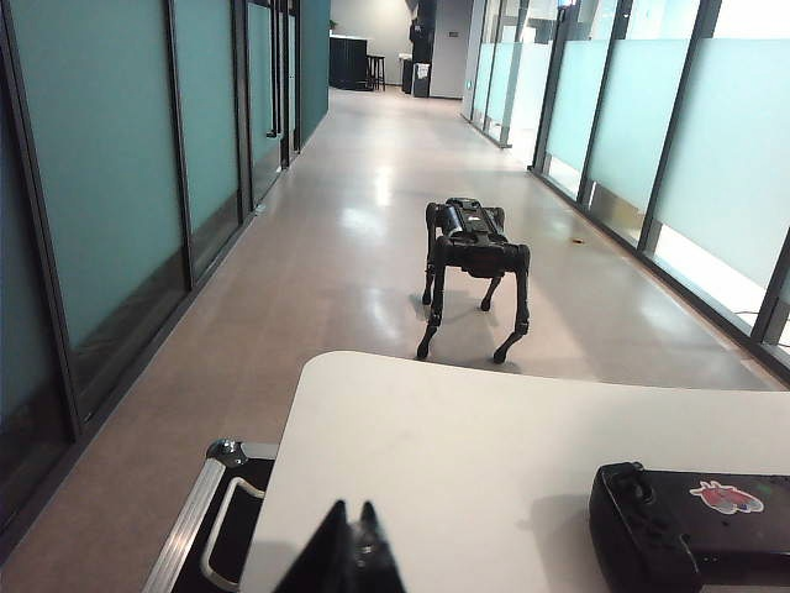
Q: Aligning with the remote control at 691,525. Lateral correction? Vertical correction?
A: 0.201 metres to the right, then 0.239 metres down
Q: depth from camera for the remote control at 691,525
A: approx. 0.380 metres
